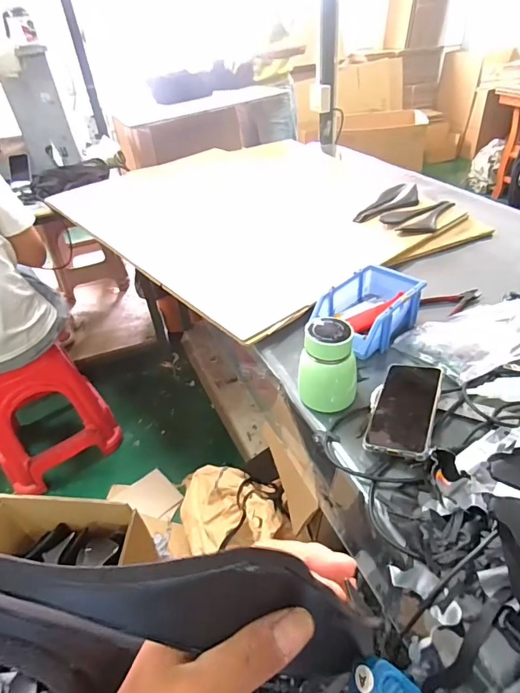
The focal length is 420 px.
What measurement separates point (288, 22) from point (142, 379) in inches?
77.69

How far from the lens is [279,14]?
217.3 cm

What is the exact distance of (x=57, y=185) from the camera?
62.90 inches

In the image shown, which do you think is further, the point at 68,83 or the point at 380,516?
the point at 68,83

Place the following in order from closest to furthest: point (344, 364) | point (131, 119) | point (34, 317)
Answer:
point (344, 364), point (34, 317), point (131, 119)

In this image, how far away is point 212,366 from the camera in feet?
5.794

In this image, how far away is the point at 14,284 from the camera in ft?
3.783

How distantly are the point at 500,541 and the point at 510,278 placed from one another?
2.087 feet

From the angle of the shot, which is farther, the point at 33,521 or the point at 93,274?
the point at 93,274

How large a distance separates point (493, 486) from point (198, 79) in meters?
2.334

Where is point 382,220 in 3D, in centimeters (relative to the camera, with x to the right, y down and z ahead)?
(29.0, -29.6, 98.5)

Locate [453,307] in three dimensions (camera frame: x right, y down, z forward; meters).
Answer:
(0.358, -0.072, 0.771)

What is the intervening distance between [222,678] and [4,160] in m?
2.481

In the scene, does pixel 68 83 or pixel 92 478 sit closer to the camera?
pixel 92 478

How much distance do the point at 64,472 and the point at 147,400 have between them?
0.445 m

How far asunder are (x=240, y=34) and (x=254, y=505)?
229.4cm

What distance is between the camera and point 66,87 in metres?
1.886

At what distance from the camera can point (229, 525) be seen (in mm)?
1111

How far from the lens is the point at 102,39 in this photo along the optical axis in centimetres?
184.1

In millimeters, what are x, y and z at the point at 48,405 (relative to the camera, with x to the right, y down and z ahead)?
(-933, 262, 1837)

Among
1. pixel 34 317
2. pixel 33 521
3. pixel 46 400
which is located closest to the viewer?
pixel 33 521

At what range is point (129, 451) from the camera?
1.621m

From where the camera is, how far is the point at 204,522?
3.924 feet
